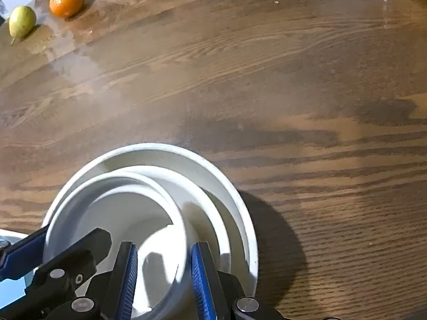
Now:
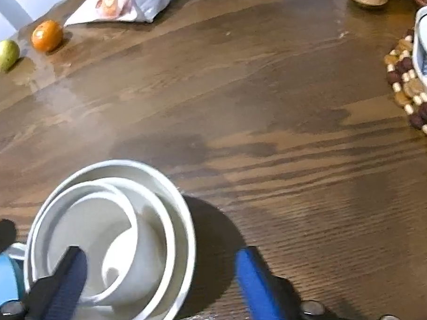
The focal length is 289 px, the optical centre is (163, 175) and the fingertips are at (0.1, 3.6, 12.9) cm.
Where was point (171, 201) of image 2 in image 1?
[220, 197]
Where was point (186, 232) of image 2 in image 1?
[243, 236]
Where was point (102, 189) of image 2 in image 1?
[135, 182]
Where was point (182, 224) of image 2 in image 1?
[237, 226]
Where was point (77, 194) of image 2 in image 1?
[104, 185]
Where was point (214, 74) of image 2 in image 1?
[261, 46]
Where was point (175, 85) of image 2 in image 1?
[215, 55]
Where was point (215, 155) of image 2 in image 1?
[267, 141]
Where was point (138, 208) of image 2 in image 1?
[180, 205]
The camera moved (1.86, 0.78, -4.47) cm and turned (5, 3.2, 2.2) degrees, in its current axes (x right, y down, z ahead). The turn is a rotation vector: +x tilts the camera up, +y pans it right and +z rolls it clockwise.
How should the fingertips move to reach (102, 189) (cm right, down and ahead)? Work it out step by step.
Match in image 1: (135, 182)
Lens distortion: small
Corrected for the turn = (135, 182) rotated by (-5, -3.2, -2.2) degrees = (119, 209)
Disparity in y = 209 - 189 = 20 px
Pixels from centre = 209 - 175 = 34 px
Depth = (focal length × move down - pixels from centre × move ahead) / disparity = (289 × 0.78 - 34 × (-4.47)) / 20 = (225.42 - (-151.98)) / 20 = 377.4 / 20 = 18.9 cm
Right of the camera = (x - centre x) × depth / focal length = (102 - 163) × 18.9 / 289 = -4.0 cm
Down from the camera = (y - centre y) × depth / focal length = (189 - 175) × 18.9 / 289 = 0.9 cm
From the fingertips = (right, down, depth) - fingertips = (-4.0, 0.9, 18.9) - (0.1, 3.6, 12.9) = (-4.1, -2.7, 6.0) cm
Would the fingertips close on that exact spot? no
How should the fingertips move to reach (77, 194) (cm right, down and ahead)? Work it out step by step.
Match in image 1: (104, 185)
Lens distortion: small
Corrected for the turn = (104, 185) rotated by (-5, -3.2, -2.2) degrees = (87, 213)
Disparity in y = 213 - 194 = 19 px
Pixels from centre = 213 - 175 = 38 px
Depth = (focal length × move down - pixels from centre × move ahead) / disparity = (289 × 0.78 - 38 × (-4.47)) / 19 = (225.42 - (-169.86)) / 19 = 395.28 / 19 = 20.8 cm
Right of the camera ≈ -6.4 cm
Down from the camera ≈ 1.4 cm
From the fingertips = (right, down, depth) - fingertips = (-6.4, 1.4, 20.8) - (0.1, 3.6, 12.9) = (-6.5, -2.2, 7.9) cm
Would the fingertips close on that exact spot? no
